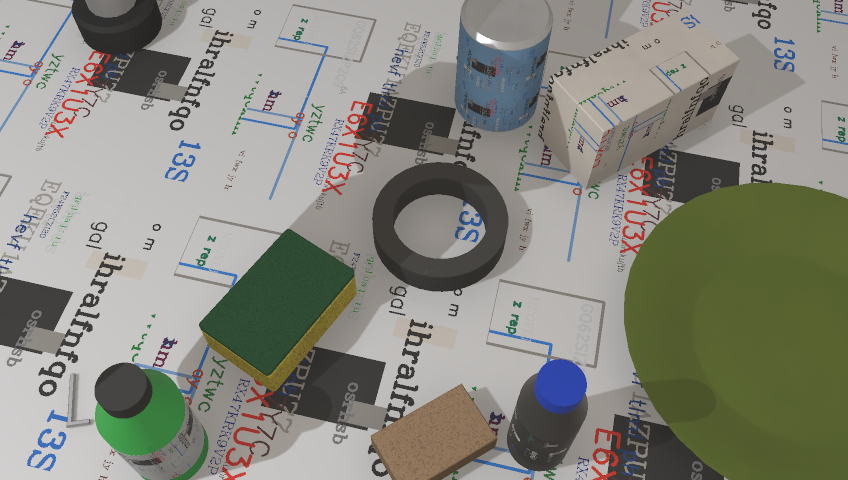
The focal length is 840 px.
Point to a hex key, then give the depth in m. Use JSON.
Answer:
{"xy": [71, 406], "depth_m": 0.607}

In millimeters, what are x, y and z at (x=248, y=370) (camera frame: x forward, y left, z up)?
(612, 127, -95)

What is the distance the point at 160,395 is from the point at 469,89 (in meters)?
0.357

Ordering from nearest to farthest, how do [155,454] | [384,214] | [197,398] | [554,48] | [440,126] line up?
[155,454]
[197,398]
[384,214]
[440,126]
[554,48]

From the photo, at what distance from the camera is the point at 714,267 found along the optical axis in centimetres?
67.2

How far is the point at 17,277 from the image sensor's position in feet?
2.180

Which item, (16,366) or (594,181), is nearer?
(16,366)

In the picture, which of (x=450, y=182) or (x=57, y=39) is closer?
(x=450, y=182)

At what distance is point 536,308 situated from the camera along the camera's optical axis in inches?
25.88

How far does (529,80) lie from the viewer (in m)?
0.693

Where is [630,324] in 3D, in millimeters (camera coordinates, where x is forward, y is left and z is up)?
(626, -153, -63)

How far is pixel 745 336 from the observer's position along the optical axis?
0.643 meters

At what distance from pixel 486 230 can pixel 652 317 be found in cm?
14.3

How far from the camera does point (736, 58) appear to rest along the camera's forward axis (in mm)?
688

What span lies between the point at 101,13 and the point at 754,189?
58.7cm

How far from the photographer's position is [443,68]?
783 millimetres

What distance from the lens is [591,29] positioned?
2.663 ft

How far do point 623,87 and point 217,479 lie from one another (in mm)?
425
